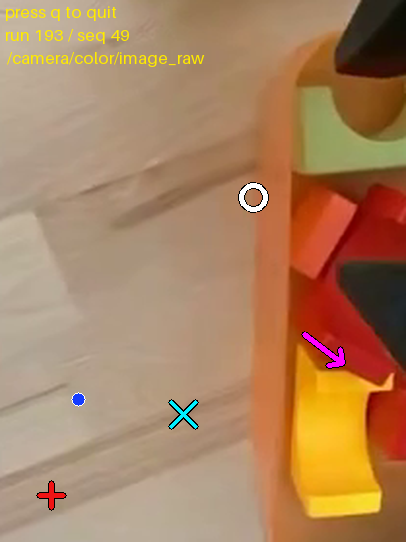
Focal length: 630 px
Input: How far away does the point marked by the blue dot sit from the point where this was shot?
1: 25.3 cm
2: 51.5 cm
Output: 1
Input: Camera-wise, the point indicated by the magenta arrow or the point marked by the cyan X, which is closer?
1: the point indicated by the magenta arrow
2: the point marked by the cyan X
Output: 1
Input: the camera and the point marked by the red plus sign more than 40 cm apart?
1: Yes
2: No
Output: 2
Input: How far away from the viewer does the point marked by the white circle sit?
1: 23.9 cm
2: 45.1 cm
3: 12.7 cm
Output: 1
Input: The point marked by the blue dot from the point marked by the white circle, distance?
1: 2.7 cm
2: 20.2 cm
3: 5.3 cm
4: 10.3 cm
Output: 4
